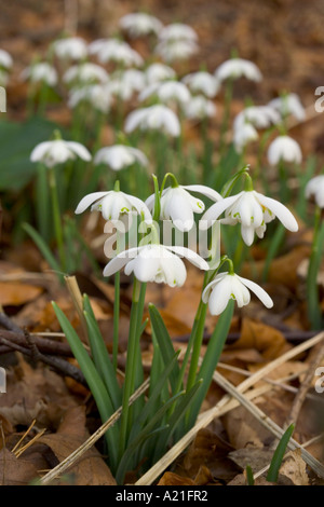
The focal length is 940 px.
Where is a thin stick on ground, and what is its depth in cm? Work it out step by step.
Position in the image: (91, 439)
Edge pixels: (41, 484), (149, 383)
Apparent size = √((149 - 41)² + (484 - 383)²) = 148 px
Actual size ≈ 6.0 cm
Distance from the camera = focal length · actual size / apparent size = 940 · 6.0 / 148 = 38.1 cm
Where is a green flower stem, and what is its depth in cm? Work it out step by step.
Position in the image: (130, 366)
Edge pixels: (121, 456), (136, 279)
Apparent size = √((136 - 121)² + (456 - 279)²) = 178 px
Actual size ≈ 6.9 cm
Distance from the camera = focal length · actual size / apparent size = 940 · 6.9 / 178 = 36.4 cm
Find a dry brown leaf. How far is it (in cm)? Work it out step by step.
Position in the image: (71, 442)
Edge pixels: (62, 421), (99, 484)
Apparent size = √((99 - 62)² + (484 - 421)²) = 73 px
Actual size ≈ 3.1 cm
Distance from the camera = focal length · actual size / apparent size = 940 · 3.1 / 73 = 39.9 cm
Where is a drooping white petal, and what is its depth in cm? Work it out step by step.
Position in the image: (279, 211)
Edge pixels: (255, 192), (297, 229)
Apparent size = √((297 - 255)² + (229 - 192)²) = 56 px
Actual size ≈ 2.1 cm
Distance from the camera = focal length · actual size / apparent size = 940 · 2.1 / 56 = 35.2 cm
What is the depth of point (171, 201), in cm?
35.3
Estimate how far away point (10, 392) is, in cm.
43.9
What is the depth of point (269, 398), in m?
0.457
